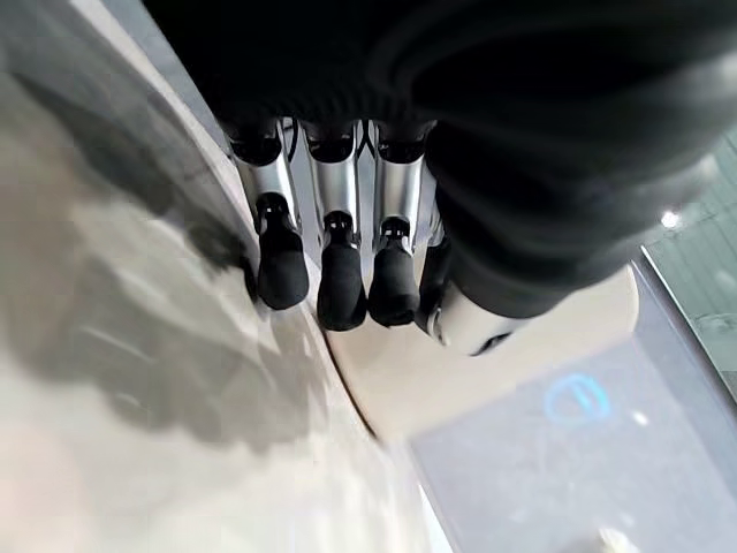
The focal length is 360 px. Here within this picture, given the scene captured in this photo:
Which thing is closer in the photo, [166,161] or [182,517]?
[182,517]

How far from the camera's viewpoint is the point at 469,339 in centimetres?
9.6

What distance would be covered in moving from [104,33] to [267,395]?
0.091m

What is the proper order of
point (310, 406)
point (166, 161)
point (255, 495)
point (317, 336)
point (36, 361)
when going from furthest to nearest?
point (317, 336), point (310, 406), point (166, 161), point (255, 495), point (36, 361)

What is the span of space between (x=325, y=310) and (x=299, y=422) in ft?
0.118

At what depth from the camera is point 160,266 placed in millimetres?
66

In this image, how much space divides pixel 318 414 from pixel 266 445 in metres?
0.050

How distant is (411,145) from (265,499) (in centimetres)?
9.3

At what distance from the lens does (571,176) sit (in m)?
0.050

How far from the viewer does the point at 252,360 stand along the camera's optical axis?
90 millimetres

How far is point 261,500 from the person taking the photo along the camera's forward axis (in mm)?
67

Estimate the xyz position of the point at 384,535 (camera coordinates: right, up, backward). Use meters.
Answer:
(0.004, -0.092, -0.140)

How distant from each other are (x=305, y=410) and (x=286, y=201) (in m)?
0.071

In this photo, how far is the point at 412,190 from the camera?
119mm

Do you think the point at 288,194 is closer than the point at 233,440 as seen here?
No

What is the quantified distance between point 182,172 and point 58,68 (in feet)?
0.126

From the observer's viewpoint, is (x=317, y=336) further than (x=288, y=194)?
Yes

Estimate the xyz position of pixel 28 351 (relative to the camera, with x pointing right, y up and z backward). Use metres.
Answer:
(-0.035, -0.006, -0.036)

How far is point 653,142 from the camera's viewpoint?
0.043 metres

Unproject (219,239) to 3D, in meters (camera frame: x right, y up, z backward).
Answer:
(-0.045, 0.017, -0.106)

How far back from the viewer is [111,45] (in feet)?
0.270

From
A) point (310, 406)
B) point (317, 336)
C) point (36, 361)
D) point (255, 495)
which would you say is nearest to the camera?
point (36, 361)

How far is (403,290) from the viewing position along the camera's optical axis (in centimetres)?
11.7
